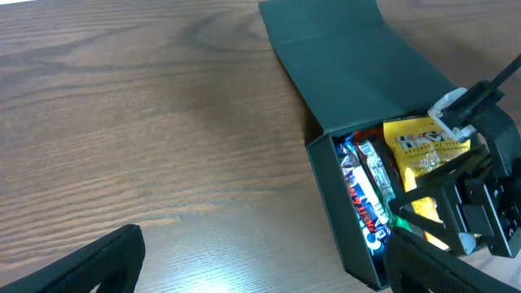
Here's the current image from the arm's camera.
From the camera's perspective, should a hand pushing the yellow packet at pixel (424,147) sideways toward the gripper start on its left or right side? right
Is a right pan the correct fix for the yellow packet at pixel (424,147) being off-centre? yes
